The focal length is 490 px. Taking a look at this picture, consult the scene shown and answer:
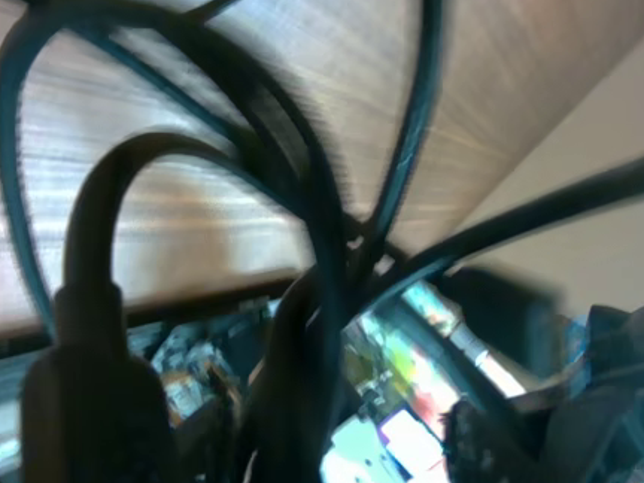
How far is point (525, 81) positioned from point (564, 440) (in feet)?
1.638

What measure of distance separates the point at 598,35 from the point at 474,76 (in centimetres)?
24.5

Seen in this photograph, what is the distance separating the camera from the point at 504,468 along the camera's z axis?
0.211 ft

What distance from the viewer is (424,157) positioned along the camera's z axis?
20.62 inches

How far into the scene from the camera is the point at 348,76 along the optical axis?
1.087 ft

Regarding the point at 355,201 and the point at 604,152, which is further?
the point at 604,152

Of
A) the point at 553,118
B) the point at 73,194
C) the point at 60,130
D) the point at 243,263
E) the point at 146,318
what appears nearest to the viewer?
the point at 60,130

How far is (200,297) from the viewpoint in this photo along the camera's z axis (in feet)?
1.478

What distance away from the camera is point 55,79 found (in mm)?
209

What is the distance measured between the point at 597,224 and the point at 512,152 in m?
0.184

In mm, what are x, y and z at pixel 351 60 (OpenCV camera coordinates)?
(20, -119, 319)

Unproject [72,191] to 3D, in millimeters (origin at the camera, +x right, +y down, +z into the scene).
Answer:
(-131, -26, 261)

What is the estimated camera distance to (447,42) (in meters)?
0.373

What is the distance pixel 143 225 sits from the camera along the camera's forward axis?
32.0cm

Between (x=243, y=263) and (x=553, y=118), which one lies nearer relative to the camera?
(x=243, y=263)

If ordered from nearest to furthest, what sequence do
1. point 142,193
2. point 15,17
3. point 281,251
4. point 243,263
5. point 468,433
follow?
point 468,433, point 15,17, point 142,193, point 243,263, point 281,251

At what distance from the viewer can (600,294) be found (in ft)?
2.475

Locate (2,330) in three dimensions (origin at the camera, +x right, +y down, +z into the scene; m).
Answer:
(-0.201, 0.056, 0.312)

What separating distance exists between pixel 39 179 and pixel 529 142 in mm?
707

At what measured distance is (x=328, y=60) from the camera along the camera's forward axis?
30.6cm

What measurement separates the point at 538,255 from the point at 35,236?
0.751 metres

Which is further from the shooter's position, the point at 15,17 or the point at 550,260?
the point at 550,260

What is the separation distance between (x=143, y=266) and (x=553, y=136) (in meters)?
0.694
